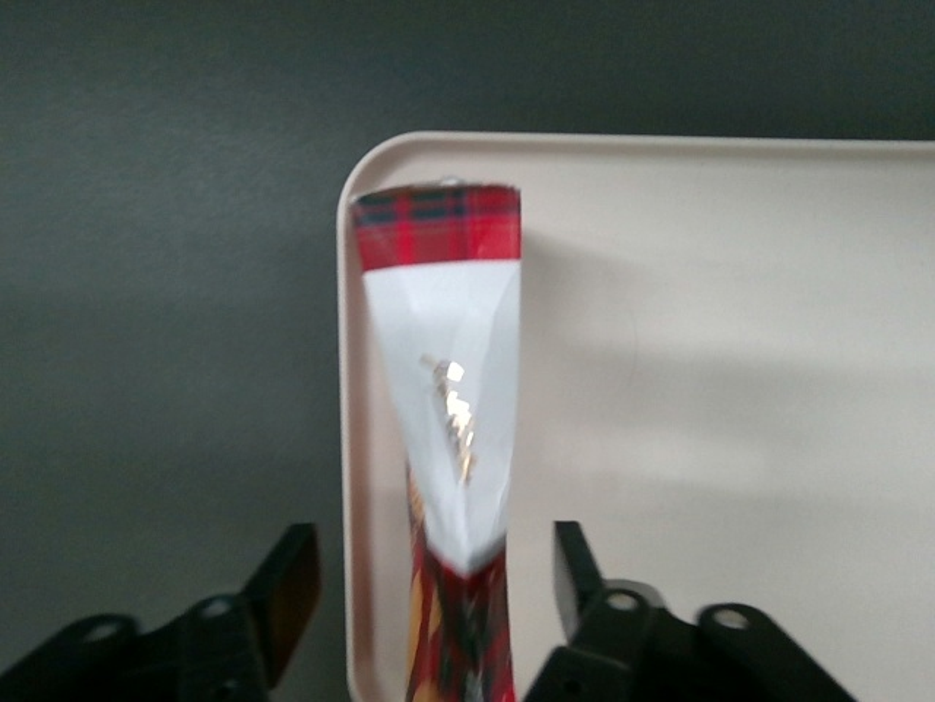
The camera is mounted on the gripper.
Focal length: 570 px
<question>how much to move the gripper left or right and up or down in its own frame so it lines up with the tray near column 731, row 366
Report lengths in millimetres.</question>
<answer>123 mm right / 36 mm up</answer>
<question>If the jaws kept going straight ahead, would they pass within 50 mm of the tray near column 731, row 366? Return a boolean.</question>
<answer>false</answer>
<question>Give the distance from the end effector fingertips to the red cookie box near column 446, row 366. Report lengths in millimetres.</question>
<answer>60 mm</answer>
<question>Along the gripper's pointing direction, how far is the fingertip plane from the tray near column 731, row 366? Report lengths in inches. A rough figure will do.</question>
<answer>3 in</answer>
